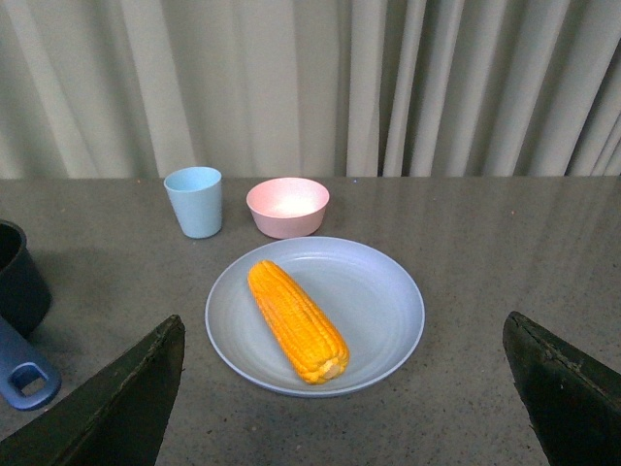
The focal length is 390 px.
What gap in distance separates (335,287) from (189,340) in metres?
0.17

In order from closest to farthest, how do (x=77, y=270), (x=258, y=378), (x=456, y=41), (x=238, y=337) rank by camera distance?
(x=258, y=378) < (x=238, y=337) < (x=77, y=270) < (x=456, y=41)

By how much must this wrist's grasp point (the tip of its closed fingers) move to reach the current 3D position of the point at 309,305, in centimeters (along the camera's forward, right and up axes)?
(27.3, -1.0, -4.3)

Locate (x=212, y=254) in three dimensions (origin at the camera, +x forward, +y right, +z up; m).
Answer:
(0.522, -0.132, -0.023)

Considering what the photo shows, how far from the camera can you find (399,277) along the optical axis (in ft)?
1.44

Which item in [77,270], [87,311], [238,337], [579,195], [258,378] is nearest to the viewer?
[258,378]

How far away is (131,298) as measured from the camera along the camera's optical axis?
450mm

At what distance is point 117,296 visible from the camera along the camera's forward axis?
45.3cm

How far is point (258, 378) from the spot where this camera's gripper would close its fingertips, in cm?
26.5

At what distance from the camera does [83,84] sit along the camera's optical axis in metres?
0.64

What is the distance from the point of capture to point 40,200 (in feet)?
2.16

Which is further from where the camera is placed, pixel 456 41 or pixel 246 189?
pixel 246 189

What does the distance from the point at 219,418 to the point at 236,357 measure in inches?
2.13

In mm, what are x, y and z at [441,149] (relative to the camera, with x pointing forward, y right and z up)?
(708, 241, 163)

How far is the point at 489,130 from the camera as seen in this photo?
70.7 centimetres

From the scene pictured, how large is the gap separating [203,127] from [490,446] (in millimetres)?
631

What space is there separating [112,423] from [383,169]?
0.70 metres

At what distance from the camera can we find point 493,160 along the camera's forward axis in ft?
2.37

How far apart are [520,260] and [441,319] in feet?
0.57

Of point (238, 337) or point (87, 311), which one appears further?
point (87, 311)

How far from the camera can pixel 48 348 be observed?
388 millimetres

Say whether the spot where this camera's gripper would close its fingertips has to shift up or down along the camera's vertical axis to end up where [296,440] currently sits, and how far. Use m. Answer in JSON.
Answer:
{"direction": "down", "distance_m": 0.140}

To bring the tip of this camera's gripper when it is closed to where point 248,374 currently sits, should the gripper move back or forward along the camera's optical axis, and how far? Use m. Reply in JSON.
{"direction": "forward", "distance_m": 0.236}

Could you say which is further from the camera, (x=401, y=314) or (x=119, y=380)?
(x=401, y=314)

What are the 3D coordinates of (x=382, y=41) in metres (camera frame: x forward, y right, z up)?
(0.571, 0.107, 0.292)

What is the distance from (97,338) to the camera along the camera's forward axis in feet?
1.31
